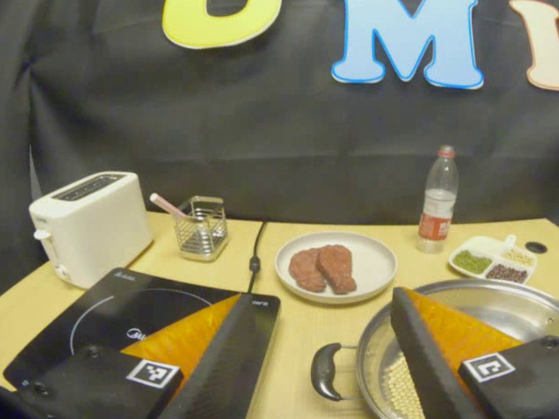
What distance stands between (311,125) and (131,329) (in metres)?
0.563

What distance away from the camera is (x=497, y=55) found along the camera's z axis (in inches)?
17.56

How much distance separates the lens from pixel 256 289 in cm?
48.0

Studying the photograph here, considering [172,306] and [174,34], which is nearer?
[172,306]

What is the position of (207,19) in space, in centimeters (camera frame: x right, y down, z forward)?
(-18.4, -48.1, 51.7)

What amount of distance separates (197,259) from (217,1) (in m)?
0.659

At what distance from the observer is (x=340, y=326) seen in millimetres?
383

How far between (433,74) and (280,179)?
457 millimetres

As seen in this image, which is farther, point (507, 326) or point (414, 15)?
point (414, 15)

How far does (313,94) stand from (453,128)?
1.103ft

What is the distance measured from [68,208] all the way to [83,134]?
423mm

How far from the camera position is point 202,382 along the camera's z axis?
0.076 meters

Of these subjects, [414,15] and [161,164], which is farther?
[161,164]

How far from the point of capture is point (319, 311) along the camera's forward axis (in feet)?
1.369

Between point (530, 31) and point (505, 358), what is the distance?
2.796 ft

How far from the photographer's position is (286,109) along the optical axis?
611mm

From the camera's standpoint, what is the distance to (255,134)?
646 mm

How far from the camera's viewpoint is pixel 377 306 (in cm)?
41.1

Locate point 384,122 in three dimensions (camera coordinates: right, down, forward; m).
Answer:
(0.233, -0.217, 0.585)

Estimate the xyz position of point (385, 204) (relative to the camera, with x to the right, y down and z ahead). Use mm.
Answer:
(257, -8, 671)

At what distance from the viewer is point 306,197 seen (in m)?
0.700
